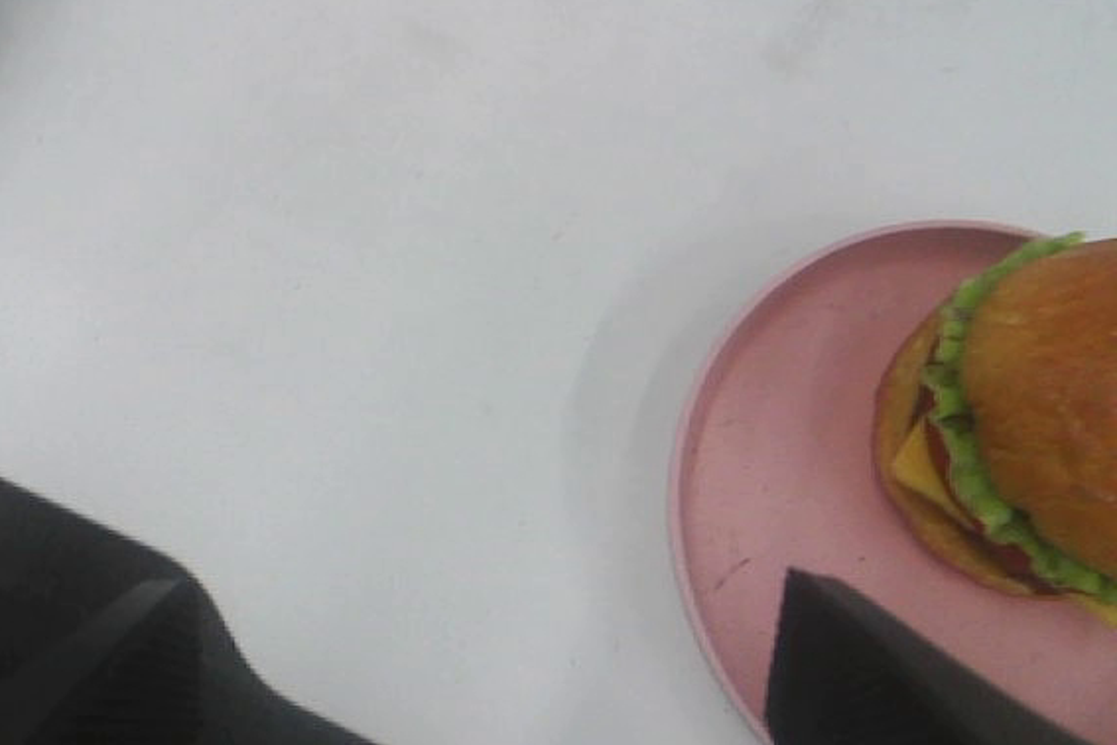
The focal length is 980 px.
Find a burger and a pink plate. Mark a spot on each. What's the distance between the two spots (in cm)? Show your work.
Burger: at (995, 397), depth ~ 28.7 cm
Pink plate: at (773, 479), depth ~ 35.1 cm
Difference across the image ~ 5.4 cm
Depth difference = 35.1 - 28.7 = 6.4 cm
Total distance = sqrt(difference across the image**2 + depth difference**2) = sqrt(5.4**2 + 6.4**2) = 8.4 cm
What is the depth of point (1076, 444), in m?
0.270
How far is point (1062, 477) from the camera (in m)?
0.274
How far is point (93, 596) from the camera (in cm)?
33.8
